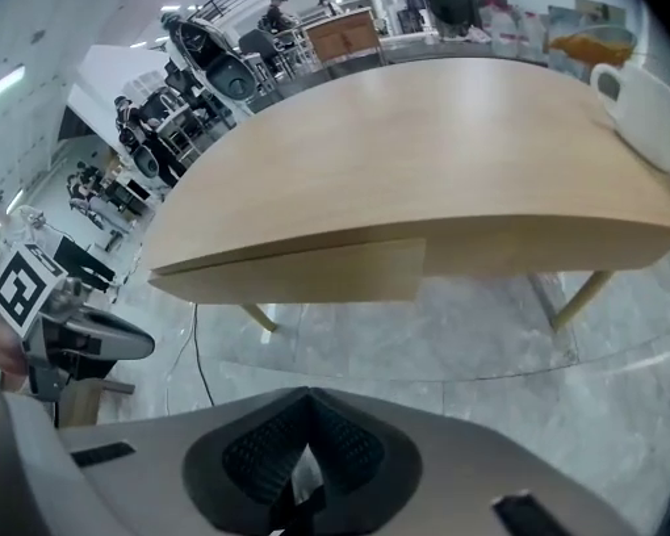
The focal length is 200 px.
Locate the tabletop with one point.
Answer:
(438,143)

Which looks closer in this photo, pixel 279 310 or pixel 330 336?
pixel 330 336

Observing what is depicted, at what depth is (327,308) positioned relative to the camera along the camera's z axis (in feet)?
2.007

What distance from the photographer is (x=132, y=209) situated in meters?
2.565

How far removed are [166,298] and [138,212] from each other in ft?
11.181

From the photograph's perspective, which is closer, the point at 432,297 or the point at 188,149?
the point at 432,297

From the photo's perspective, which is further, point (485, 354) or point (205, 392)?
point (205, 392)

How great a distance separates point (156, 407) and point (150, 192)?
3.335m

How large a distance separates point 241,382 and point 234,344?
150 millimetres

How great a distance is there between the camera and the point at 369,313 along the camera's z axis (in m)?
0.562

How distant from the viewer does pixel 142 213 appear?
2.660 metres

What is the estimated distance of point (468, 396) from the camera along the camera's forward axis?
0.380m

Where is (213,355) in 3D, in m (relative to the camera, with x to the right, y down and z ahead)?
(-0.487, 0.354, 0.657)

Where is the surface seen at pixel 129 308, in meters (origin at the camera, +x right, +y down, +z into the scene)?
(-1.786, 0.323, 1.153)

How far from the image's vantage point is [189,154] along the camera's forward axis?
2378 mm

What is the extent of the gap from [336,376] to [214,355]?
0.518 m

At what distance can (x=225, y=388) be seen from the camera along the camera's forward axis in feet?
1.865

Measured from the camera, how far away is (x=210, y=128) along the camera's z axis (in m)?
2.210
